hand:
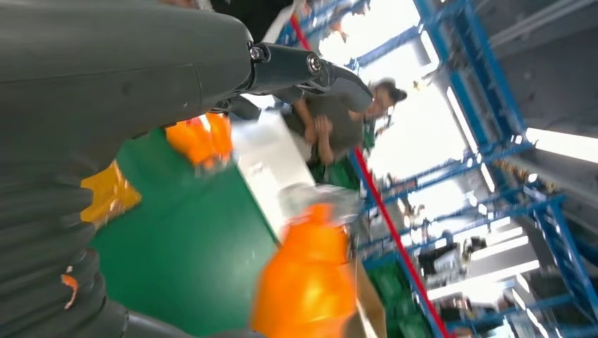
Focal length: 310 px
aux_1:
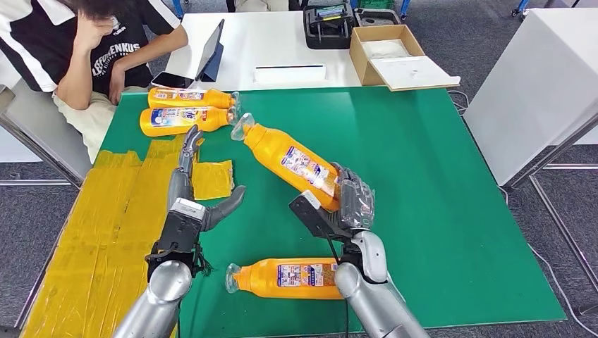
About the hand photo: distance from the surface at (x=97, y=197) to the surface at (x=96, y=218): 26mm
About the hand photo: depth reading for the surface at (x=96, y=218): 360mm
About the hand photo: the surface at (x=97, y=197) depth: 371mm
